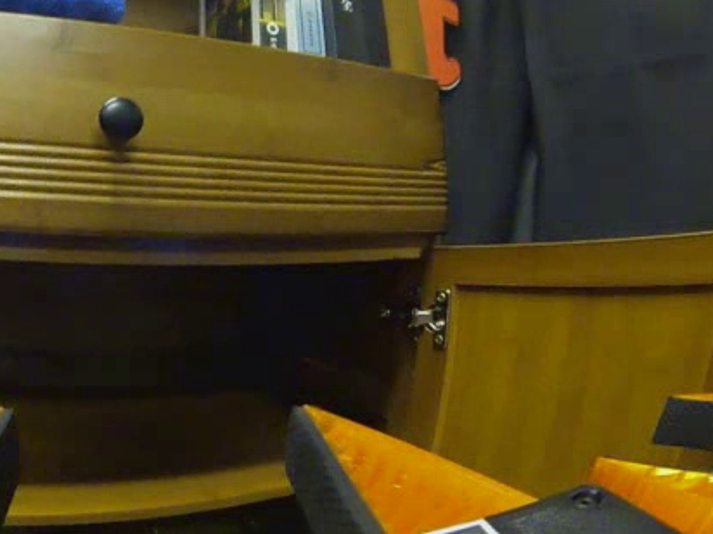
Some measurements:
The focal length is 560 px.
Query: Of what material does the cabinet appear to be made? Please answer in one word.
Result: Wood
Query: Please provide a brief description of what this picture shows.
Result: The picture shows a piece of furniture with a round dark knob, a dim lower compartment and a panel swung aside on a hinge, with orange and black gripper parts in the foreground and dark fabric behind.
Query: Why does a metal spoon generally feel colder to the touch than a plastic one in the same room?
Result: Metal conducts heat away from the skin more quickly than plastic does.
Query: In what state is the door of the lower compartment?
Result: Wide open
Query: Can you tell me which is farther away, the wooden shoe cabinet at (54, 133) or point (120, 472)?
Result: point (120, 472)
